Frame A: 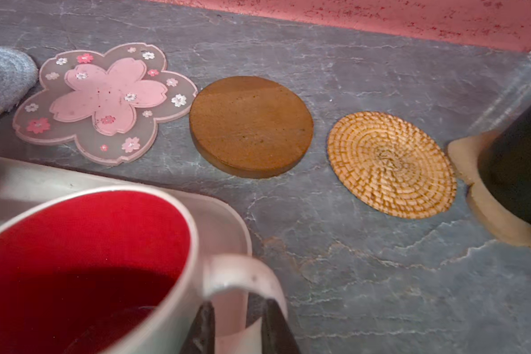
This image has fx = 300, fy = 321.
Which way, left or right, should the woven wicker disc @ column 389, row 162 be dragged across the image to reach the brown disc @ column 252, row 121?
left
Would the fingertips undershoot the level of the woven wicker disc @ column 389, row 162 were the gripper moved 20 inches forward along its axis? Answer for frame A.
No
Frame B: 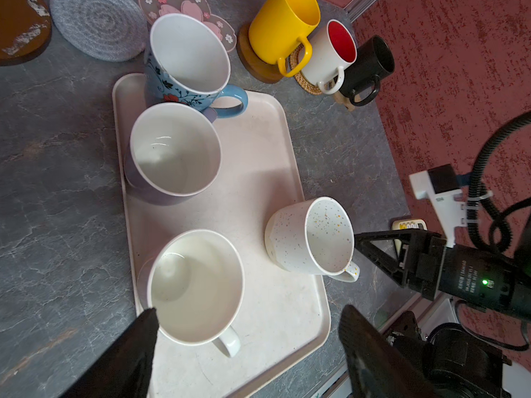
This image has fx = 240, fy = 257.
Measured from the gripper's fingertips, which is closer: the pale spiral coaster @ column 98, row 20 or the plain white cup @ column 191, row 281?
plain white cup
